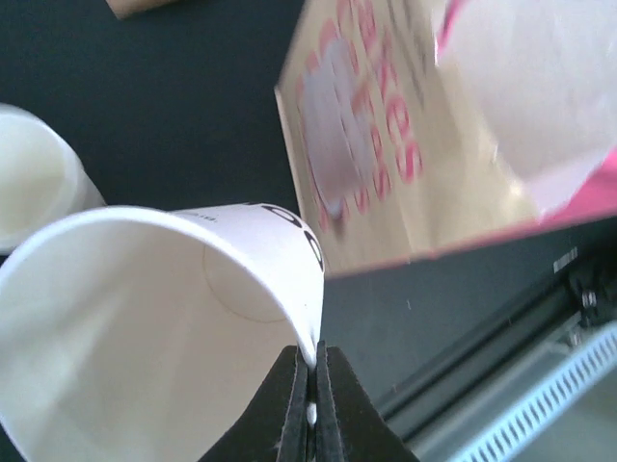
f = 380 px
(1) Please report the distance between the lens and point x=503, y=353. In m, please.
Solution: 0.416
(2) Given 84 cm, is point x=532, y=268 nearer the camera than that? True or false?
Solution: True
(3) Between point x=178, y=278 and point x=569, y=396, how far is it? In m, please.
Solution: 0.463
